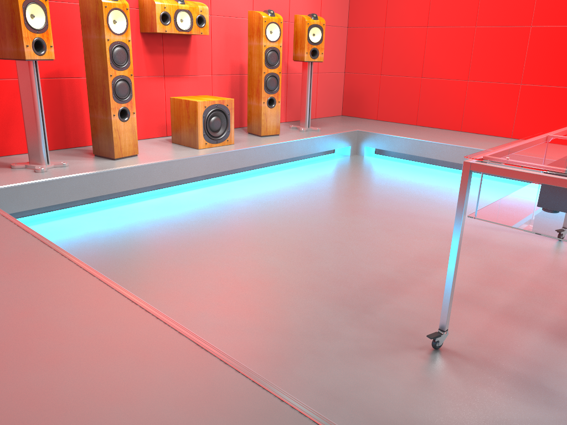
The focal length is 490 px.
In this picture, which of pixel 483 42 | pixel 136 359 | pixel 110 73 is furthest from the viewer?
pixel 483 42

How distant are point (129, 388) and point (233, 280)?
1.10m

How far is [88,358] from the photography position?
47.8 inches

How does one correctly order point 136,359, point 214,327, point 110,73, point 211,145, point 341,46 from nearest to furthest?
point 136,359, point 214,327, point 110,73, point 211,145, point 341,46

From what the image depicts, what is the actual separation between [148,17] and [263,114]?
1.19 m

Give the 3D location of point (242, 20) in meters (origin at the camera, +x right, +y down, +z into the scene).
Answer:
(-0.37, -1.76, 4.50)

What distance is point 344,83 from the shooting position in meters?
5.83

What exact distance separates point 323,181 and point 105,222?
1.75 m

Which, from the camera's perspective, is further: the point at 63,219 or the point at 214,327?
the point at 63,219

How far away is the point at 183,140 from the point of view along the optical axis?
382 centimetres

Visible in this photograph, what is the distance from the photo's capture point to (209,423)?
102 centimetres

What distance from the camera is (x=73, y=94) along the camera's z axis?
3543 millimetres

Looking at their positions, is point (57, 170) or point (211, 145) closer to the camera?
point (57, 170)

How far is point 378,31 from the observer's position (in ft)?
17.7

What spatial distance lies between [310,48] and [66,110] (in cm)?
218

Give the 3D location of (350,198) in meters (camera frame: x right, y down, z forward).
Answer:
(0.47, -0.10, 3.47)

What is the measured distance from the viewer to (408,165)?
179 inches

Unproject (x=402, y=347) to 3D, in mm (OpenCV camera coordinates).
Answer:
(423, 478, 1741)

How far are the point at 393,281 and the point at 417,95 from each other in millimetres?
3500

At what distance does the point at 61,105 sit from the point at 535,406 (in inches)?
133

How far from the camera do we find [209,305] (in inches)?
78.1

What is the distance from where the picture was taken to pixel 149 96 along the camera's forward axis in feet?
13.1

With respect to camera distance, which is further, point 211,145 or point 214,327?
point 211,145
